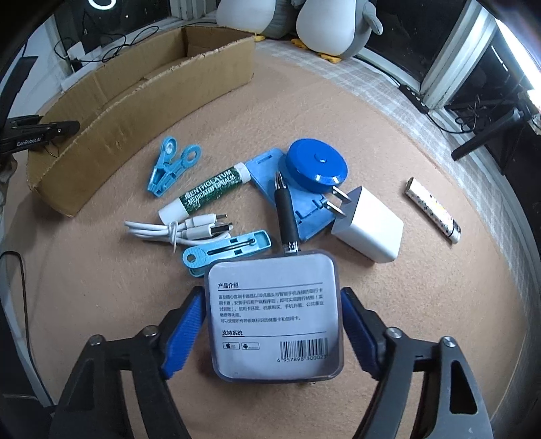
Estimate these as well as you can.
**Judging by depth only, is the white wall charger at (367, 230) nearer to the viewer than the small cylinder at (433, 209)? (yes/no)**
yes

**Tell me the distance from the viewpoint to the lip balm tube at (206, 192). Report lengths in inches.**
approx. 5.3 in

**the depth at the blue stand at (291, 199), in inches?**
approx. 5.4 in

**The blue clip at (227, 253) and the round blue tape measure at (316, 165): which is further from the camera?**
the round blue tape measure

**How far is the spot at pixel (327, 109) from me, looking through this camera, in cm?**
approx. 19.4 cm

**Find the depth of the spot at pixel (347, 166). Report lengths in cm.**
approx. 16.9 cm

